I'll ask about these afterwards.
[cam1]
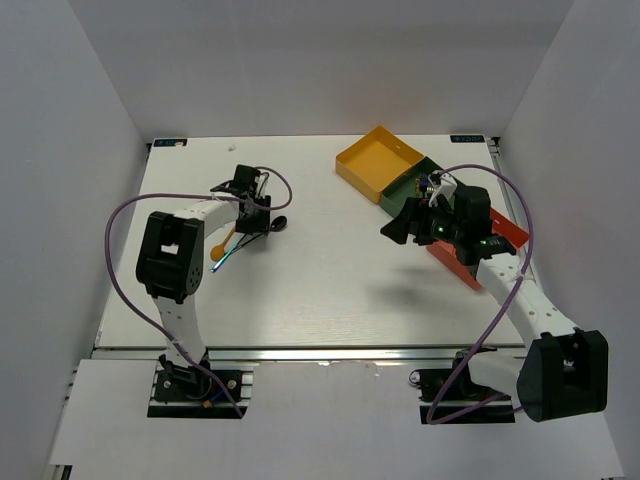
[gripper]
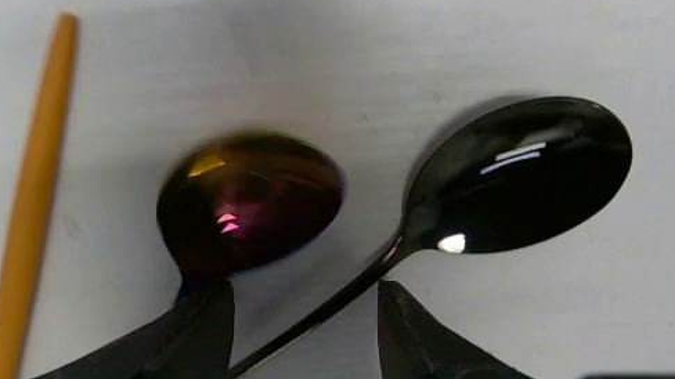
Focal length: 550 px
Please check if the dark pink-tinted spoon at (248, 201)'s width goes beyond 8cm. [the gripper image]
No
